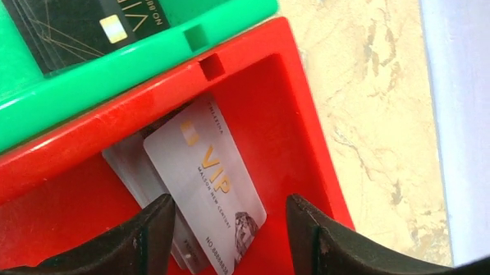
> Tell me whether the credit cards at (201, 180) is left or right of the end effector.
left
